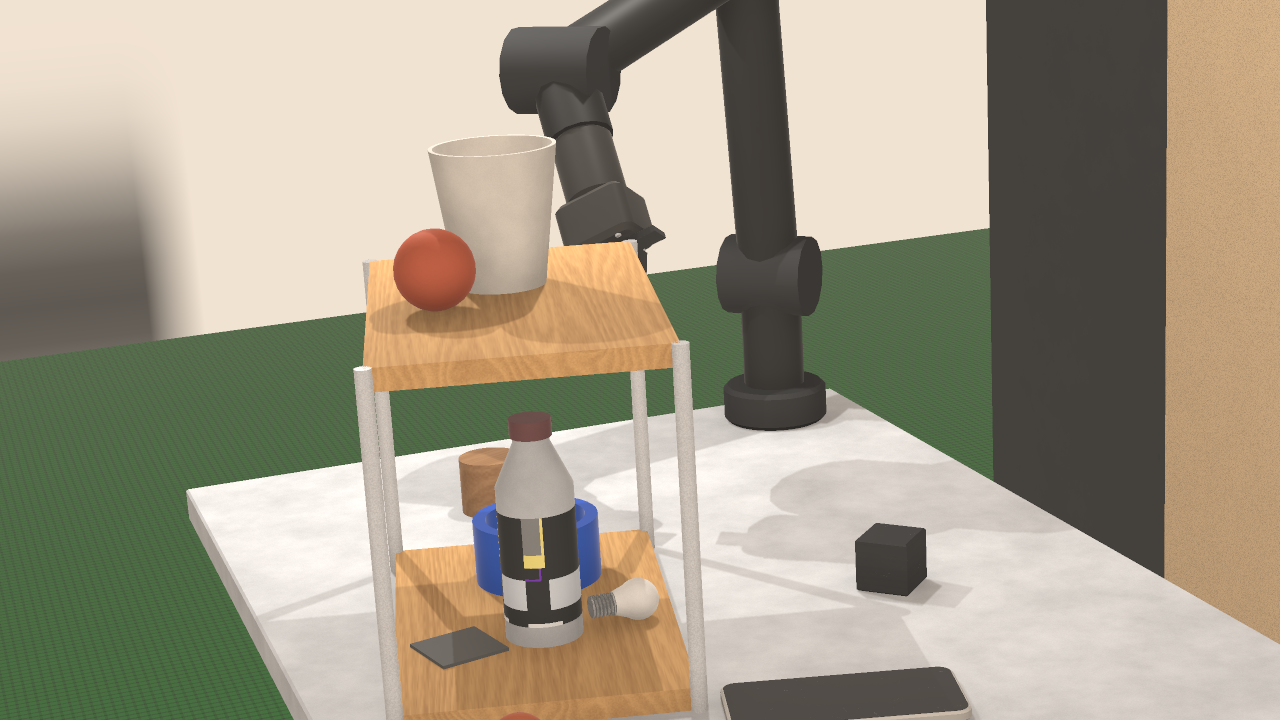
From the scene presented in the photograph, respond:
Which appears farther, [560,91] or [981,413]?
[981,413]

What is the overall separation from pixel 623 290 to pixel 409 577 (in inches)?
12.12

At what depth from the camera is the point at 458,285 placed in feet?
4.89

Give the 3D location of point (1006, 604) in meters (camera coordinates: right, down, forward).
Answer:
(0.268, 0.179, 1.608)

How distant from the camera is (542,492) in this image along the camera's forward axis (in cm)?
150.9

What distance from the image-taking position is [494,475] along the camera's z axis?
185.1cm

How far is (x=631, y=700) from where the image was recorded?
145.3cm

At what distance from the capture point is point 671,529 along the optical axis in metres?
1.81

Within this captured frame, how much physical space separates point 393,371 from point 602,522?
0.49 m

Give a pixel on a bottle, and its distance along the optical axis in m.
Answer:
(537, 538), 1.516 m

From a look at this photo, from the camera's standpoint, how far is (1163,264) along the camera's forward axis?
2.91m

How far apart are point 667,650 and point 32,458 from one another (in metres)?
3.79

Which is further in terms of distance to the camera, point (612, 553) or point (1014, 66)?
point (1014, 66)

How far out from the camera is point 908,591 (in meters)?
1.63

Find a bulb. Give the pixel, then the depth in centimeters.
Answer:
[626, 601], 156.2 centimeters

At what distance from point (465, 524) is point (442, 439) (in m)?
3.16

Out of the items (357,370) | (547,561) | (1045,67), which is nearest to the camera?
(357,370)

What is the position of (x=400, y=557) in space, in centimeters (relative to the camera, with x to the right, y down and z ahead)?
(-18.9, 15.6, 173.3)

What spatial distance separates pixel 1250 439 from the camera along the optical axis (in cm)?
252.6
